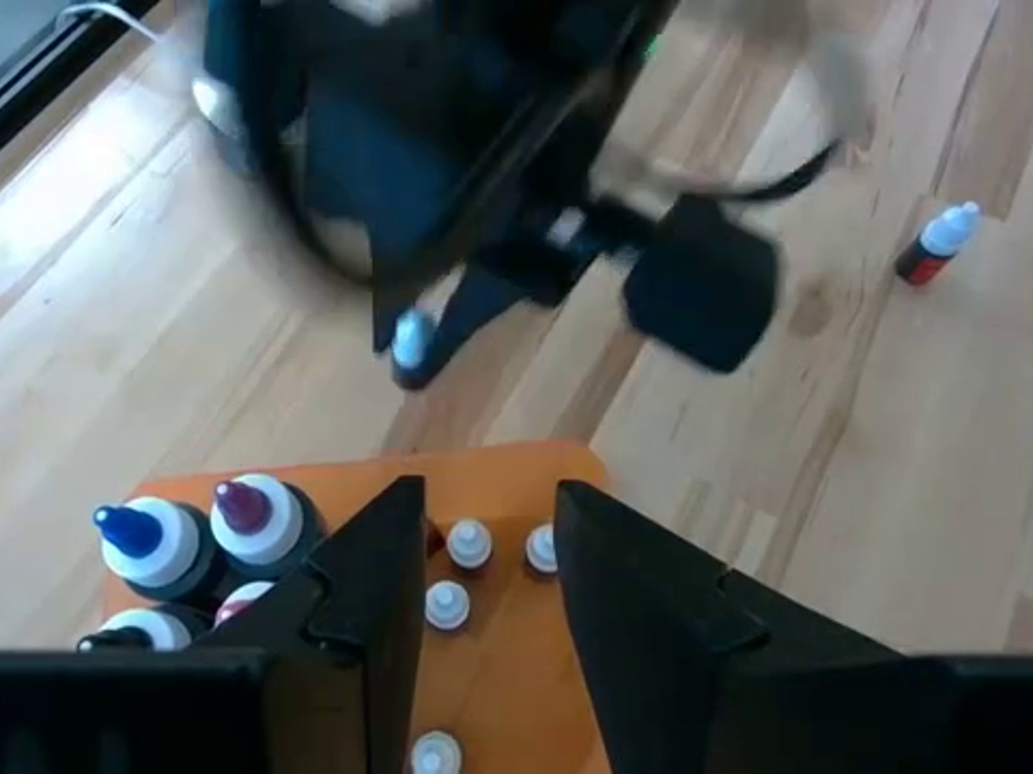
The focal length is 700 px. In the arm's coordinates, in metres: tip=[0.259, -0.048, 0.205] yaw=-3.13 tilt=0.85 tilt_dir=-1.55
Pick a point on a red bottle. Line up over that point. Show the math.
Red bottle: at (935, 239)
Spot straight below the gripper: (468, 675)
Error right in the image ~ 0.232 m
Error up in the image ~ 0.191 m
Image right, in the arm's axes = (cos(yaw), sin(yaw)) = (cos(-3.13), sin(-3.13)) = (-1.000, -0.012)
Image up, in the arm's axes = (-sin(yaw), cos(yaw)) = (0.012, -1.000)
Move = error right * image right + error up * image up = 0.232 * (-1.000, -0.012) + 0.191 * (0.012, -1.000) = (-0.230, -0.194) m
Target = tip + move = (0.259, -0.048) + (-0.230, -0.194) = (0.029, -0.242) m
Length of the move = sqrt((-0.230)**2 + (-0.194)**2) = 0.301 m
Lined up before moving (within 0.02 m)? 0.301 >= 0.02, so no
